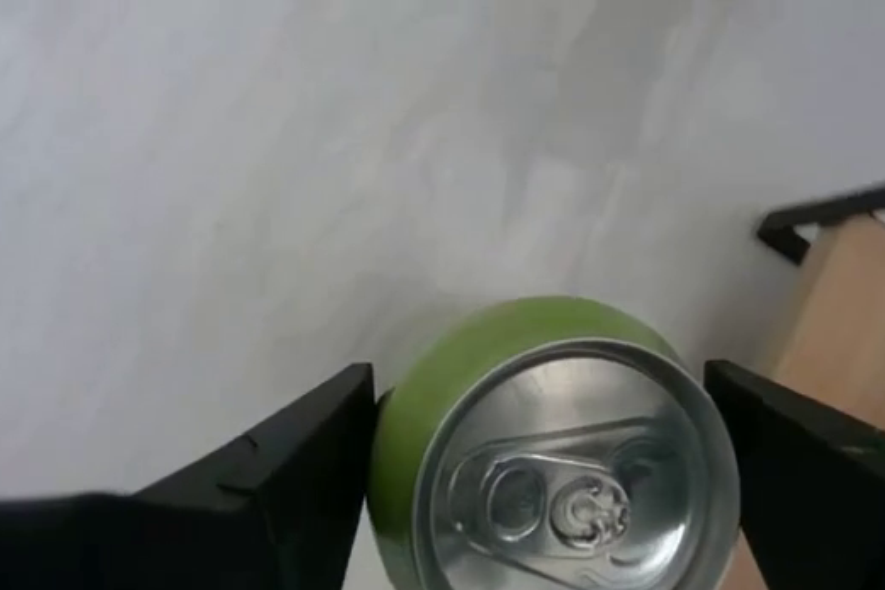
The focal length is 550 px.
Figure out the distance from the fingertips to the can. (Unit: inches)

0.9 inches

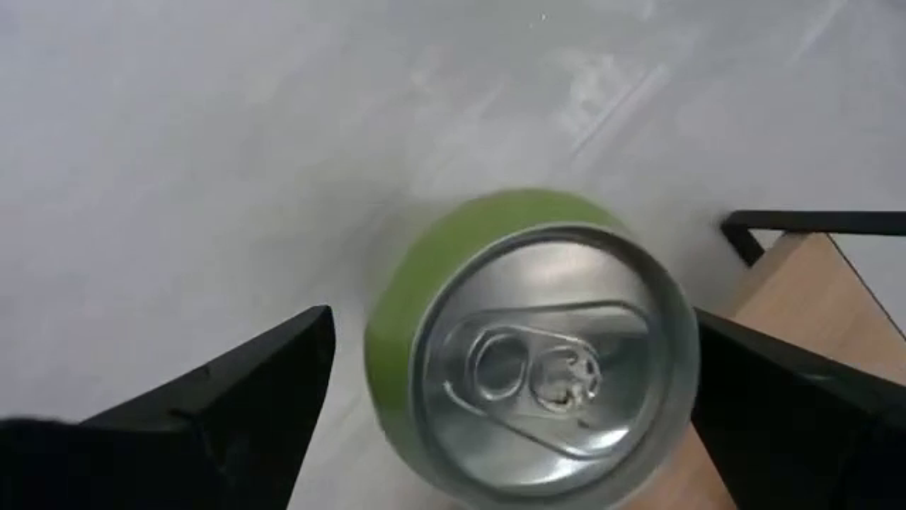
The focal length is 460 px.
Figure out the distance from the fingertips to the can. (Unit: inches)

1.0 inches

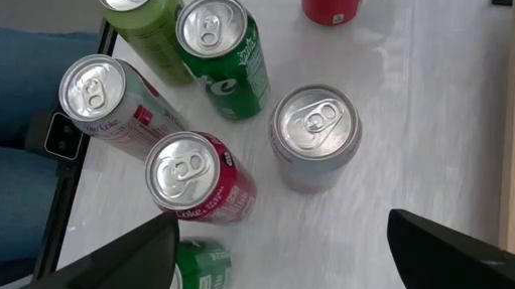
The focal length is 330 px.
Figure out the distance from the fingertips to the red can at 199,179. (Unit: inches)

4.9 inches

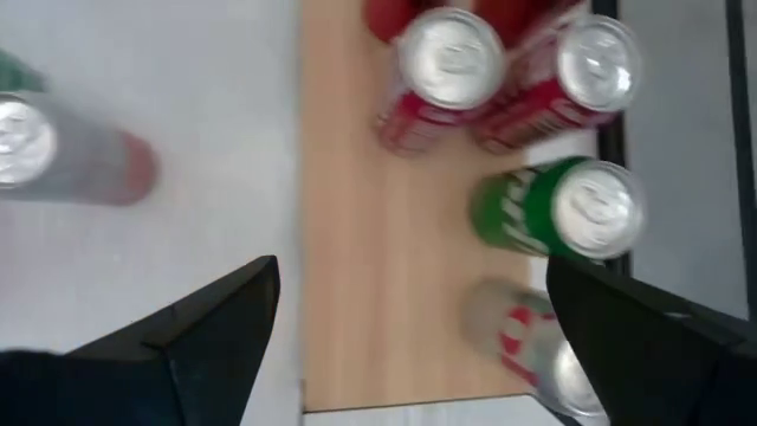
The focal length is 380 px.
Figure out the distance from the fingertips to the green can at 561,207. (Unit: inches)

6.1 inches

